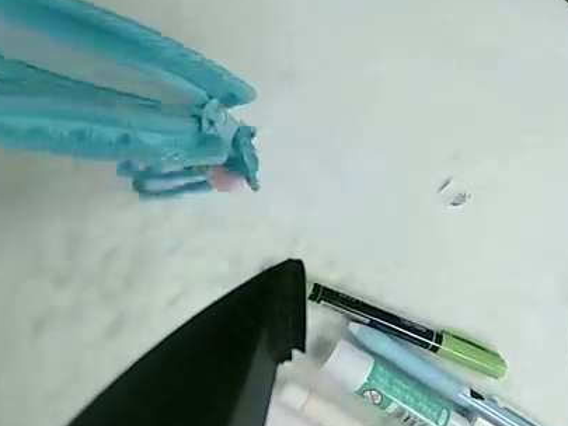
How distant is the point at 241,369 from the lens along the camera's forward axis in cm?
10.5

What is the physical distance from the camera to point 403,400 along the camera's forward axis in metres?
0.33

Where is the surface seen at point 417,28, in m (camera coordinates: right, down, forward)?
(0.085, -0.118, 0.394)

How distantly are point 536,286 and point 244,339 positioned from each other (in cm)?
29.7

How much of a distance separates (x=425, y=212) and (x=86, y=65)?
0.678ft

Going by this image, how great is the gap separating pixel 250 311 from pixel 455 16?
336 mm

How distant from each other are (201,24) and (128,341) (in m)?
0.18

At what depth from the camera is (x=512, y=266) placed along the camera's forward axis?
1.197 feet

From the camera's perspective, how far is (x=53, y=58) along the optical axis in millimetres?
357

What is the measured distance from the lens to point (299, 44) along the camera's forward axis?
38.0 centimetres

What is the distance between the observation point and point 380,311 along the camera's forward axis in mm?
343

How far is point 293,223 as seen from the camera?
0.35 m

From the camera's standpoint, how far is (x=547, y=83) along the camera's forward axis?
0.40 metres

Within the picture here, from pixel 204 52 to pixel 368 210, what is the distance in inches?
5.18

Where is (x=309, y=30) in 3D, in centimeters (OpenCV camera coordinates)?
(1.5, -11.2, 38.3)

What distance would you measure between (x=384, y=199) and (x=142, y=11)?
0.18m

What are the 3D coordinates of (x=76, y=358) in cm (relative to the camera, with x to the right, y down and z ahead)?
(-9.9, 7.0, 32.3)

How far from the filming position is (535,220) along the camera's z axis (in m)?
0.37
